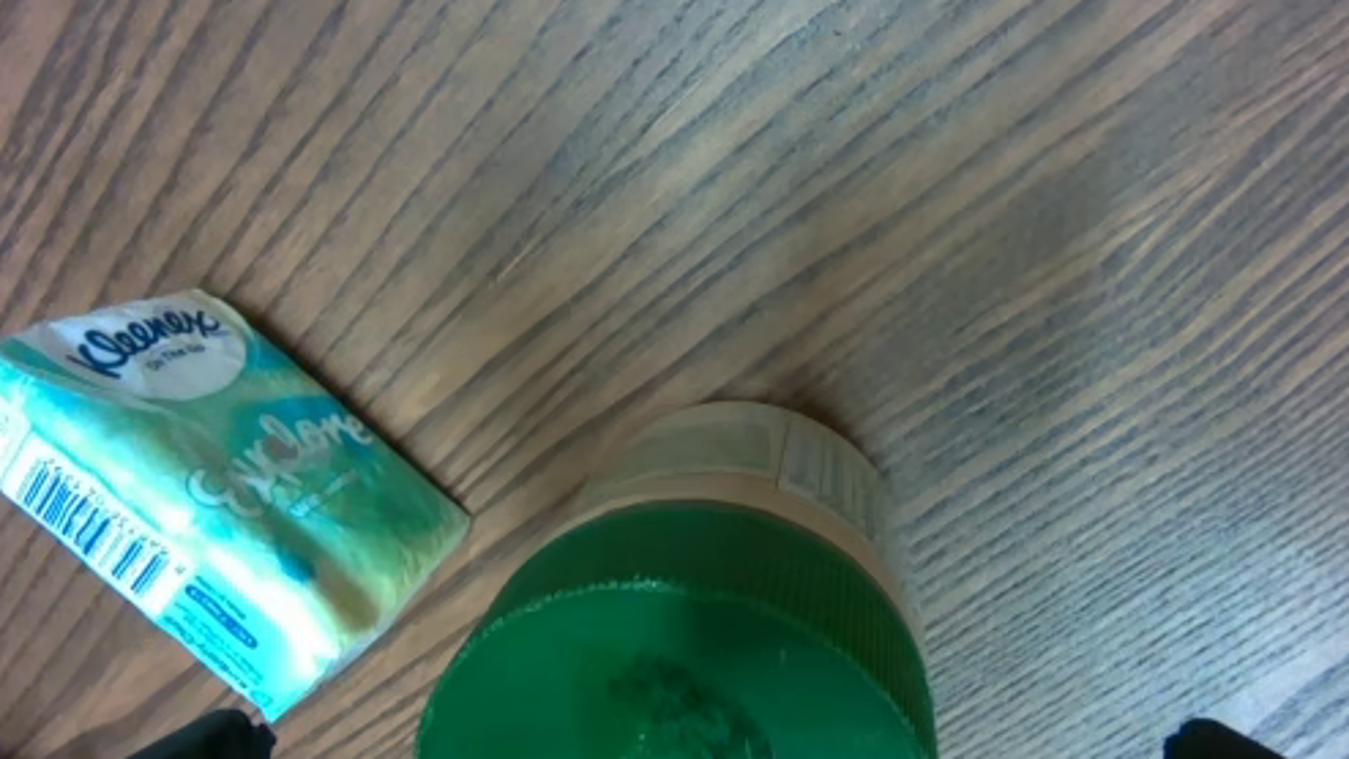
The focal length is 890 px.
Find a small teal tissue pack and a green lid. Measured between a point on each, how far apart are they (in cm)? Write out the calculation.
Small teal tissue pack: pixel (203, 481), depth ≈ 14.5 cm
Green lid: pixel (667, 752), depth ≈ 10.1 cm
Offset across the image ≈ 8.5 cm
Depth offset = 14.5 − 10.1 = 4.4 cm
Straight-line distance = √(offset across the image² + depth offset²) = √(8.5² + 4.4²) = 9.6 cm
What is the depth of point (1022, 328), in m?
0.168
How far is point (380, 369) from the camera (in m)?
0.185
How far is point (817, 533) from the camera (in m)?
0.115
